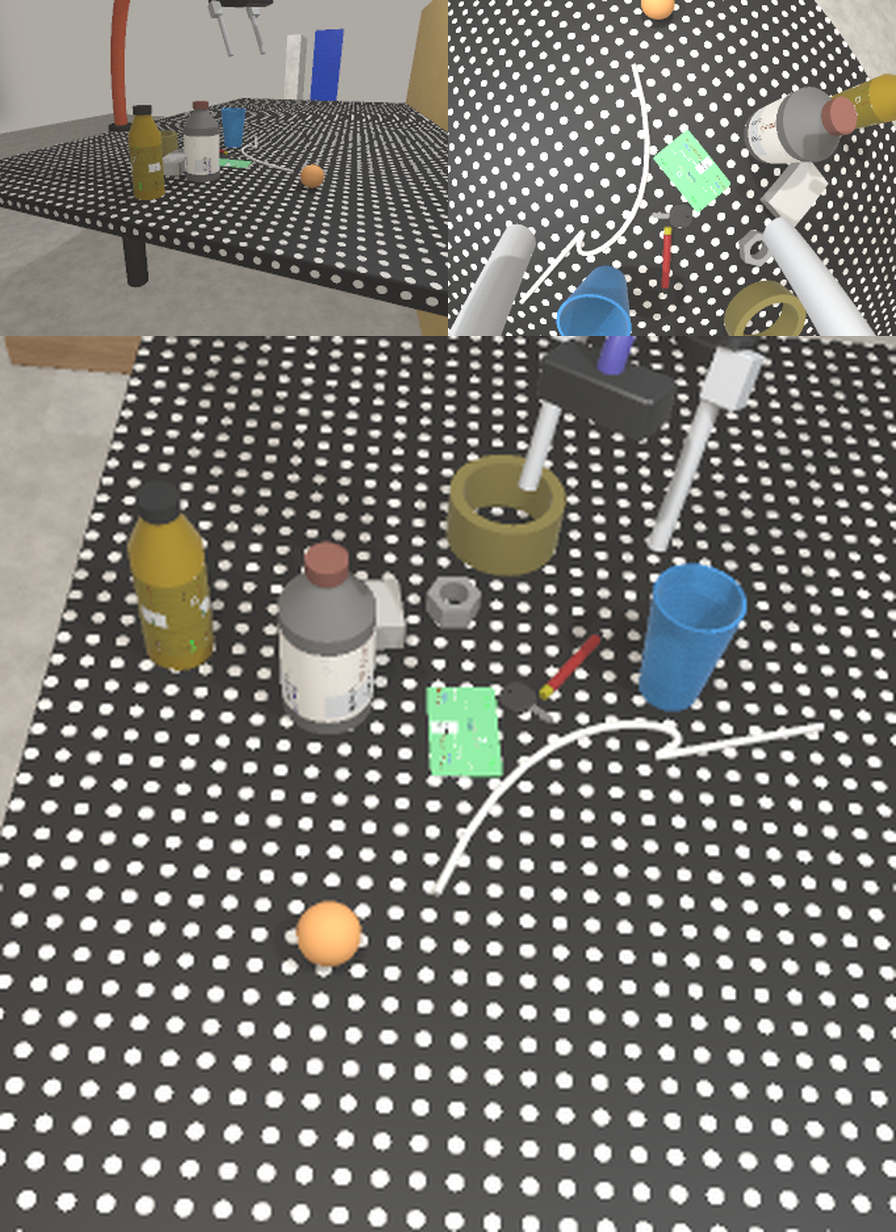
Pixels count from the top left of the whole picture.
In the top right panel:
Compute the norm of the vector from the spot at column 719, row 90 to the pen at column 666, row 259. (Unit: metres) Use a full sentence.

The spot at column 719, row 90 and the pen at column 666, row 259 are 0.21 m apart.

Camera-to-spot at column 829, row 24 range (metres)? Use a full sentence.

By my estimate, the spot at column 829, row 24 is 0.36 m from the camera.

What's the camera depth reading for the cup at column 597, row 315 (metres)? Use a full sentence.

The cup at column 597, row 315 appears at a camera distance of 0.29 m.

Can you tell how far the key at column 677, row 216 is from the camera (metres)? Use a full sentence.

The distance between the lens and the key at column 677, row 216 is 0.33 m.

Please estimate how far the cup at column 597, row 315 lies from the bottle at column 799, row 127. (Unit: metres) Use a full sentence.

Measured point to point, the cup at column 597, row 315 and the bottle at column 799, row 127 are 0.28 m apart.

If I'm looking through this camera, how far away is the nut at column 757, row 256 (metres)? Use a full sentence.

The nut at column 757, row 256 has a depth from the camera of 0.34 m.

Is the block at column 795, row 192 out past 0.7 m from the camera? Answer yes or no.

no

Between the bottle at column 799, row 127 and the pen at column 666, row 259, which is further from where the shot was taken? Use a full sentence.

Between the pen at column 666, row 259 and the bottle at column 799, row 127, the greater distance from the camera belongs to the pen.

